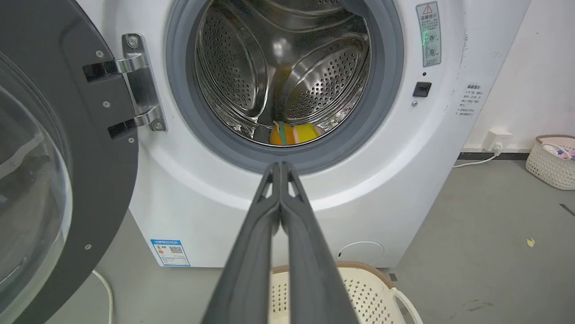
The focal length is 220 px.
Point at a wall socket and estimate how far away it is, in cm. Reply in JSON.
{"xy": [497, 135], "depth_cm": 92.8}
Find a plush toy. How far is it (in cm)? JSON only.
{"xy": [286, 135], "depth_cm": 60.3}
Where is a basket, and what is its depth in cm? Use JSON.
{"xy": [372, 291], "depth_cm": 44.0}
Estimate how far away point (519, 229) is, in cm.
69.2
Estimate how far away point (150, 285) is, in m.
0.538
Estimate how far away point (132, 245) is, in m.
0.622
